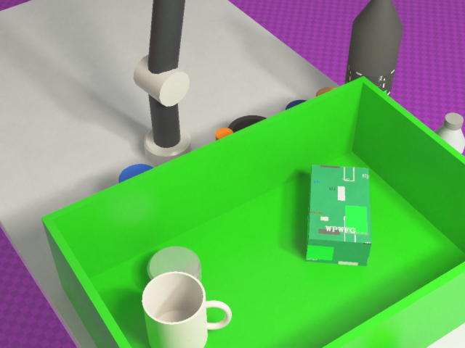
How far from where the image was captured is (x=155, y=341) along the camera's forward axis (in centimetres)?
103.7

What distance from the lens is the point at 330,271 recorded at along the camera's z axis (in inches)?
45.98

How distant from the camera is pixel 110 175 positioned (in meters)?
1.327

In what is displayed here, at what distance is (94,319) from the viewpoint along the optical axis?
97.4cm

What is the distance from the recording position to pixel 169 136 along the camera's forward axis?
1309 mm

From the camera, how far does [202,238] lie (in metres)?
1.217

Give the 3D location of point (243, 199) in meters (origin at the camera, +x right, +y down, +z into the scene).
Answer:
(0.020, 0.045, 1.264)

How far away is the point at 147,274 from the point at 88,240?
0.122m

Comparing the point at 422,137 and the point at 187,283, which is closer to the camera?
the point at 187,283

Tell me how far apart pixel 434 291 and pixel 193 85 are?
749 millimetres

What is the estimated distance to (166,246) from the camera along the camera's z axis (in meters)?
1.206

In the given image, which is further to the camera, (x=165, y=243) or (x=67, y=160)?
(x=67, y=160)

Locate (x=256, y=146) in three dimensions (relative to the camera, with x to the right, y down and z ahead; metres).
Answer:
(0.039, -0.046, 1.189)

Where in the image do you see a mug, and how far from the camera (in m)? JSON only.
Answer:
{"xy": [179, 306], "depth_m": 1.106}

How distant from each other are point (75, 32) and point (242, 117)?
1.704 ft

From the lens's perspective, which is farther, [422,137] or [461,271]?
[422,137]

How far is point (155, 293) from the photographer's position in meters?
1.059

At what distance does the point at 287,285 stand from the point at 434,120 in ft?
4.638
